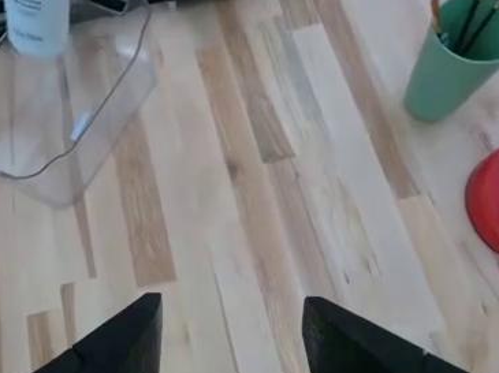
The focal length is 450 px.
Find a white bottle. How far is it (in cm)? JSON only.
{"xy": [45, 38], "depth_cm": 36.8}
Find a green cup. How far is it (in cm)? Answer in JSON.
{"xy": [449, 75], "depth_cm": 44.6}
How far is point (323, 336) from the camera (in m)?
0.09
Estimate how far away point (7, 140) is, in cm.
58.6
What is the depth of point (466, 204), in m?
0.50
